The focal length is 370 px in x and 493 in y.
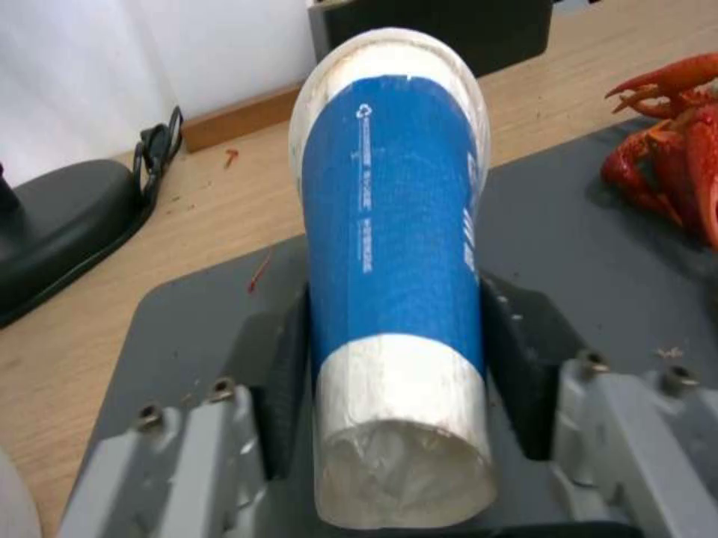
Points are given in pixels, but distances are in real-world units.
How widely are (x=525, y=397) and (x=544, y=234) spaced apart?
0.134 meters

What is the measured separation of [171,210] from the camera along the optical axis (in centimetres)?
32.2

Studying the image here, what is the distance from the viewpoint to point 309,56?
14.99 inches

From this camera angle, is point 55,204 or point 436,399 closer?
point 436,399

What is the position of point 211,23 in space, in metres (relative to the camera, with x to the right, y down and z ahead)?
(-0.138, -0.176, 0.343)

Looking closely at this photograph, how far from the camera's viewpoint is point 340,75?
130 mm

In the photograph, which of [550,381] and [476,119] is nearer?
[550,381]

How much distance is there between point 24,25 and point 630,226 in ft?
1.680

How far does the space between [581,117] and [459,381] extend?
264mm

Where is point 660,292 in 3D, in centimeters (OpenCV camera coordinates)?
(13.3, 0.7, 15.9)

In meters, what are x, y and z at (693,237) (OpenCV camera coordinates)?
(0.161, -0.012, 0.173)

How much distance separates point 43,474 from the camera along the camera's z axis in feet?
0.546

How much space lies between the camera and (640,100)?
0.233 metres

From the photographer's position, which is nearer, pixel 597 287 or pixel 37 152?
pixel 597 287

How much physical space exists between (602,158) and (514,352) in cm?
19.7

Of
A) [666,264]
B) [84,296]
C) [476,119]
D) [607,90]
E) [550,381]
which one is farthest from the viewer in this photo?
[607,90]

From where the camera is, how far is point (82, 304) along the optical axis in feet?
0.833

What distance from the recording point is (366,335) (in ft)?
0.297

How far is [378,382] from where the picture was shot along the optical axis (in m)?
0.085

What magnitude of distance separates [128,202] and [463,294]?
1.010 ft

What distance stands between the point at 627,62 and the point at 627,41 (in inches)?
2.03

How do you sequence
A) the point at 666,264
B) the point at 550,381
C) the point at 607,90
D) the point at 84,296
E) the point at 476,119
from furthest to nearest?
the point at 607,90
the point at 84,296
the point at 666,264
the point at 476,119
the point at 550,381

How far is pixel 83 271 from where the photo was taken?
278mm
